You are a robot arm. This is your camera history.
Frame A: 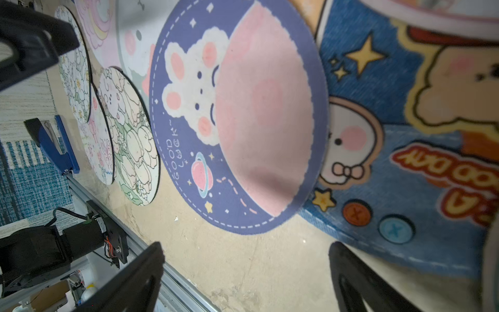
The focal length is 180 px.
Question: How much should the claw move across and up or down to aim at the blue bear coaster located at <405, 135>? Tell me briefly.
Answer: You'd go 0.071 metres to the right and 0.060 metres up.

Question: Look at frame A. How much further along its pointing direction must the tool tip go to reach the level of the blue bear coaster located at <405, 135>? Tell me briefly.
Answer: The blue bear coaster located at <405, 135>: 0.012 metres.

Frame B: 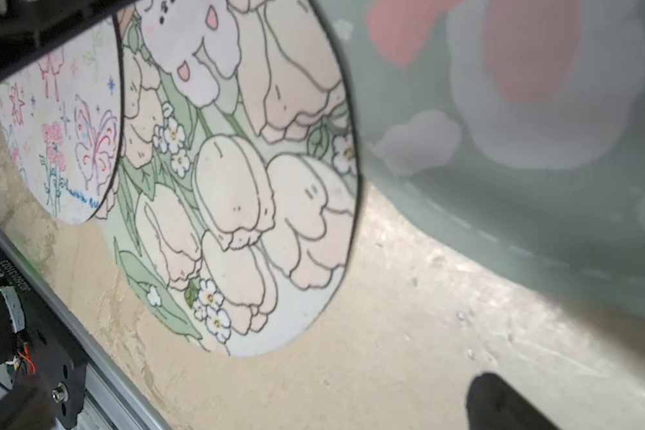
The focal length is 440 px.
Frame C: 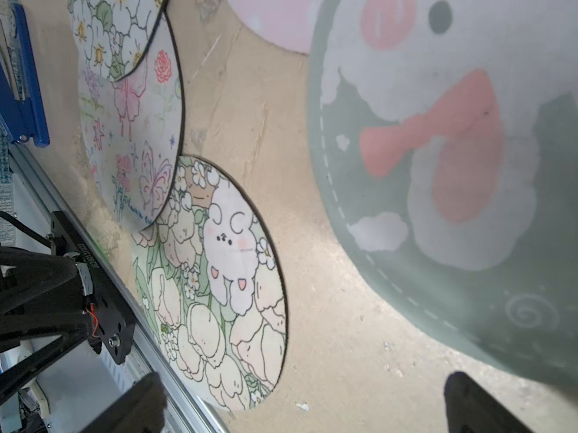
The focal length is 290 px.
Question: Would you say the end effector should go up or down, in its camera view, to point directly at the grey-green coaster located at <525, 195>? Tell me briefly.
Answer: Up, toward the grey-green coaster located at <525, 195>.

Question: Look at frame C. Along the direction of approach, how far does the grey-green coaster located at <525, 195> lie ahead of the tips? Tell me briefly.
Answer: 0.030 metres ahead.

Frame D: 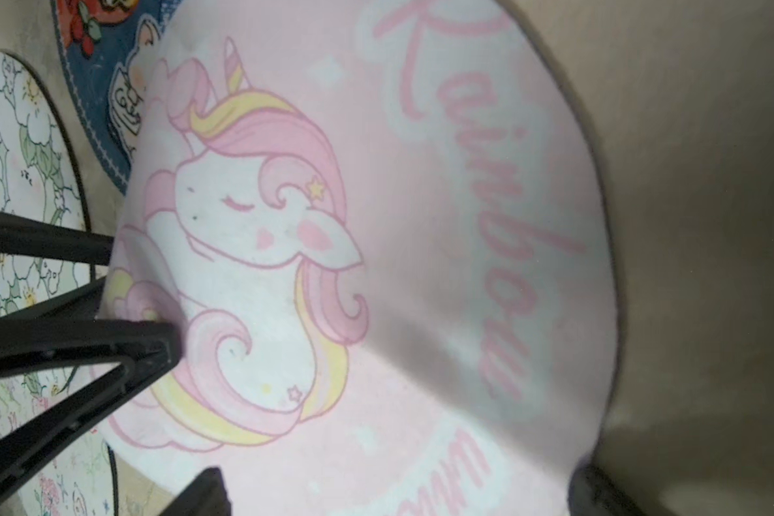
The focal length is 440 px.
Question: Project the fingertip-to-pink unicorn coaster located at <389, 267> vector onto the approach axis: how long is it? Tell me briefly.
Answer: 0.037 metres in the pointing direction.

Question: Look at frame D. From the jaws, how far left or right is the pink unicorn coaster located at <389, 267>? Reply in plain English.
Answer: Roughly 0.003 metres to the left for the pink unicorn coaster located at <389, 267>.

